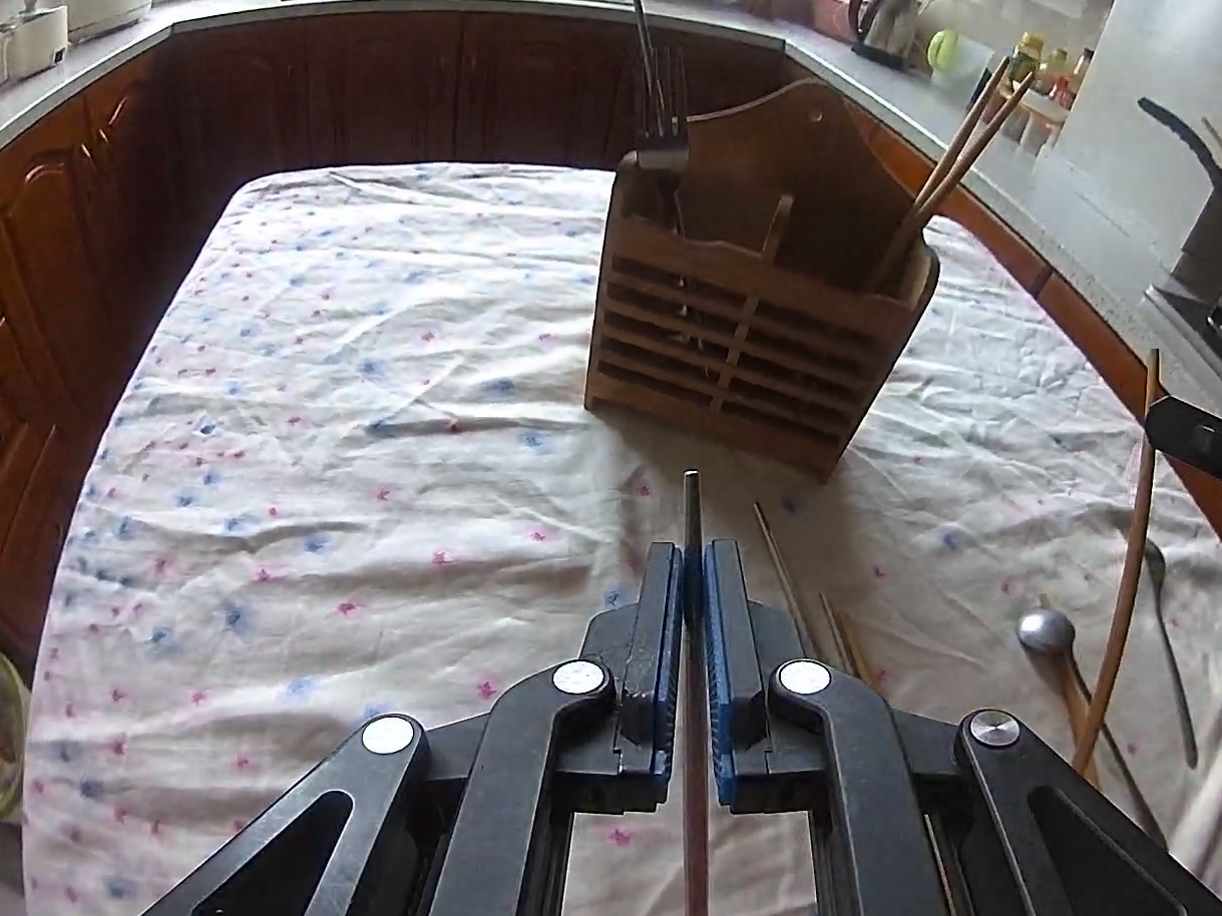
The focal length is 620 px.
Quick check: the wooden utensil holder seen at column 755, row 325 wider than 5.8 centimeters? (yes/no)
Yes.
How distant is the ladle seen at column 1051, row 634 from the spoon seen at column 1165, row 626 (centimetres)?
Roughly 12.7 centimeters.
